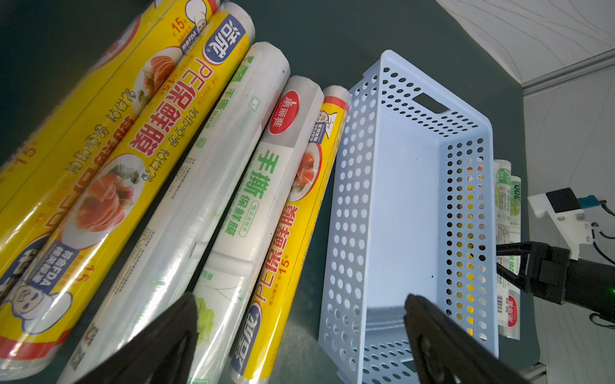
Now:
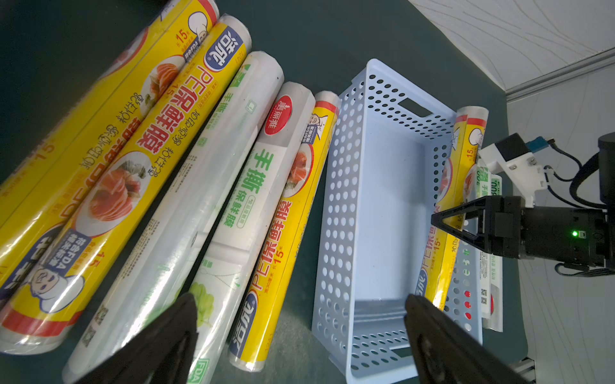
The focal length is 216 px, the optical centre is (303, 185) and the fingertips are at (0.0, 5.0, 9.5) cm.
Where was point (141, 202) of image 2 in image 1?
[134, 210]
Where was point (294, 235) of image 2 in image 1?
[301, 242]
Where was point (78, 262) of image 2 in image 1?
[65, 278]
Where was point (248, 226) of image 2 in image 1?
[251, 234]
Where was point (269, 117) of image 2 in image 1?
[274, 115]
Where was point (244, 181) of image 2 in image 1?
[247, 185]
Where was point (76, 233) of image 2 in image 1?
[62, 246]
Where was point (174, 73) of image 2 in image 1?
[170, 66]
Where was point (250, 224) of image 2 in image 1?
[253, 232]
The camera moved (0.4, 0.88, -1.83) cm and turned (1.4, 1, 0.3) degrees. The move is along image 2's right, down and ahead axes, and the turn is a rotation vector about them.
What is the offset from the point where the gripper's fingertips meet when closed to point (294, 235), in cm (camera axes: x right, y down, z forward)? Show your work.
In image 1: (301, 242)
Lens distortion: small
Without the rotation = (301, 242) rotated by (-1.4, -1, -0.3) degrees = (298, 248)
Disparity in y = 248 - 235 = 13 px
Pixels from centre = 248 - 185 = 63 px
Depth = (focal length * move down - pixels from centre * move ahead) / disparity = (216 * 0.88 - 63 * (-1.83)) / 13 = (190.08 - (-115.29)) / 13 = 305.37 / 13 = 23.5 cm
Right of the camera ≈ -1.0 cm
Down from the camera ≈ 5.1 cm
From the fingertips = (right, down, depth) - fingertips = (-1.0, 5.1, 23.5) - (0.0, 5.0, 9.5) = (-1.0, 0.1, 14.0) cm
Between the fingers? no
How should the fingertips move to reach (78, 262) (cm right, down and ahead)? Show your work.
In image 1: (65, 278)
Lens distortion: small
Without the rotation = (65, 278) rotated by (-1.4, -1, -0.3) degrees = (54, 288)
Disparity in y = 288 - 262 = 26 px
Pixels from centre = 288 - 185 = 103 px
Depth = (focal length * move down - pixels from centre * move ahead) / disparity = (216 * 0.88 - 103 * (-1.83)) / 26 = (190.08 - (-188.49)) / 26 = 378.57 / 26 = 14.6 cm
Right of the camera ≈ -15.3 cm
Down from the camera ≈ 4.9 cm
From the fingertips = (right, down, depth) - fingertips = (-15.3, 4.9, 14.6) - (0.0, 5.0, 9.5) = (-15.3, -0.1, 5.1) cm
Between the fingers? no
